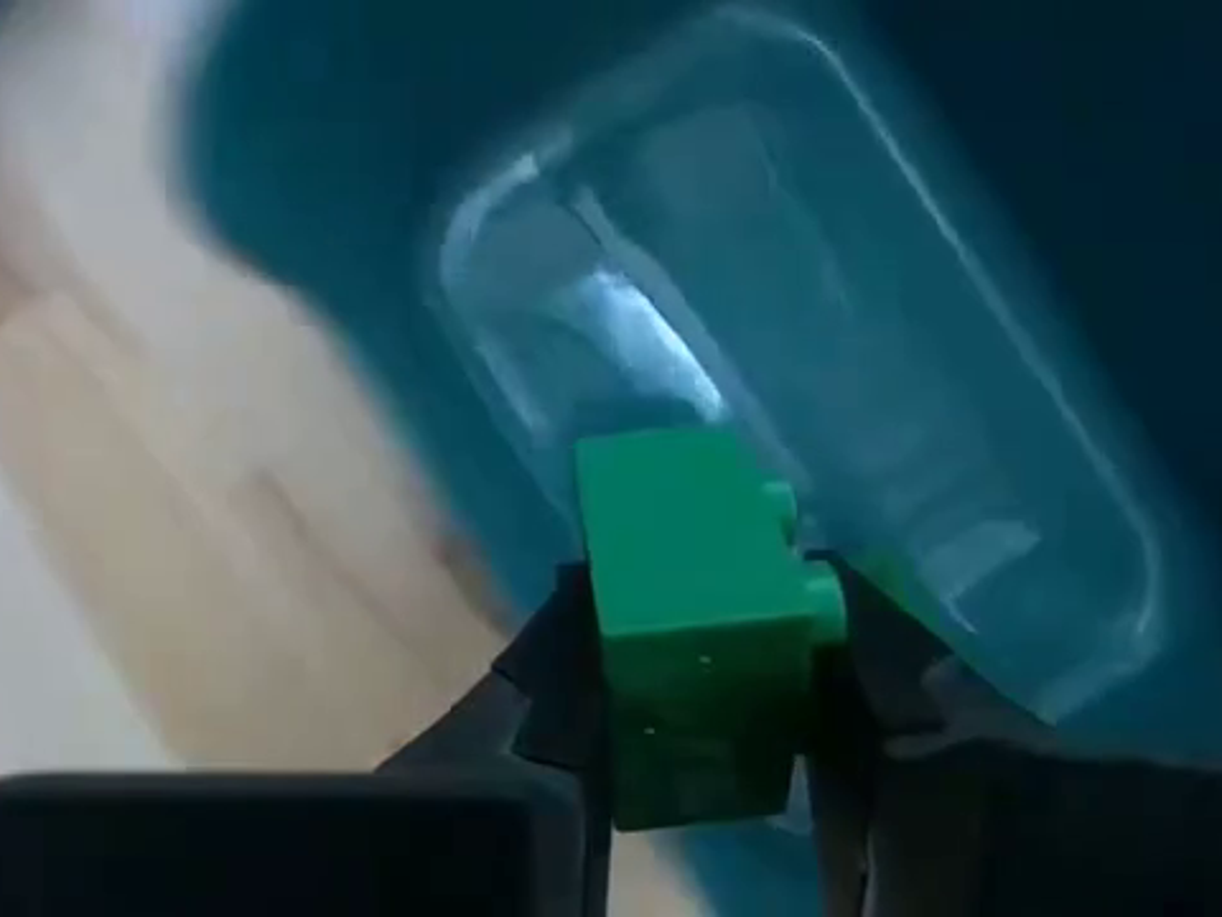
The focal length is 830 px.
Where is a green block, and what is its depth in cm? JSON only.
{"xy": [716, 607], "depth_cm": 7.8}
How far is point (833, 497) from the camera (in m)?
0.186
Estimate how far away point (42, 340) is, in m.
0.194
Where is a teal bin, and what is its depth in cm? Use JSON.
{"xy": [955, 240], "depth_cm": 18.3}
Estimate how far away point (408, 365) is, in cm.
15.6
